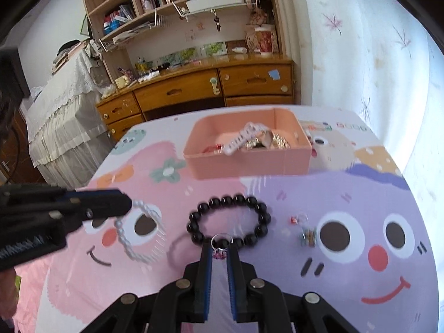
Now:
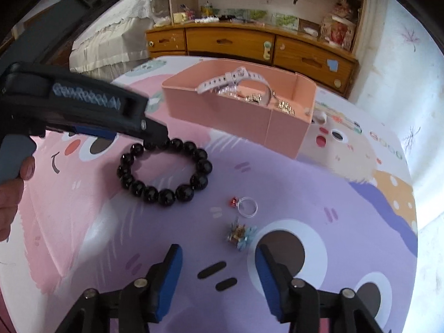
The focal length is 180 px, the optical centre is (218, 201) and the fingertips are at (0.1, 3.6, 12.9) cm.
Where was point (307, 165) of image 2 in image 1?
[316, 174]
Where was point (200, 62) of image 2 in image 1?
[195, 124]
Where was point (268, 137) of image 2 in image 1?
[285, 168]
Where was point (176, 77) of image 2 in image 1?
[188, 144]
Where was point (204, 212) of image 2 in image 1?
[279, 236]
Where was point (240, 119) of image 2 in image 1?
[263, 163]
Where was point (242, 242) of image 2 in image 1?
[315, 239]
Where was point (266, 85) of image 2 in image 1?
[268, 130]
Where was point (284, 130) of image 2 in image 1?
[295, 159]
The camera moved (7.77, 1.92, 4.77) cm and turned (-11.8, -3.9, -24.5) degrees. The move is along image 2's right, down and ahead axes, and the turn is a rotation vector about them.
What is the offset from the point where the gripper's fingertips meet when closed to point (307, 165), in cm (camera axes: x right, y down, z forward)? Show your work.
Match in image 1: (316, 174)
Lens distortion: too large to triangulate
Depth ≈ 16.7 cm
Right of the camera ≈ 9.1 cm
Down from the camera ≈ -3.7 cm
Offset = (right, down, depth) - fingertips = (9.1, -3.7, 16.7) - (0.1, 3.6, 12.9) = (9.0, -7.3, 3.8) cm
Between the fingers? no
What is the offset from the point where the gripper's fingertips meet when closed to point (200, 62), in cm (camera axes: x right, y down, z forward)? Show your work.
Match in image 1: (195, 124)
Lens distortion: too large to triangulate
Depth ≈ 21.3 cm
Right of the camera ≈ -2.7 cm
Down from the camera ≈ -21.1 cm
Offset = (right, down, depth) - fingertips = (-2.7, -21.1, 21.3) - (0.1, 3.6, 12.9) = (-2.8, -24.7, 8.4) cm
Between the fingers? no
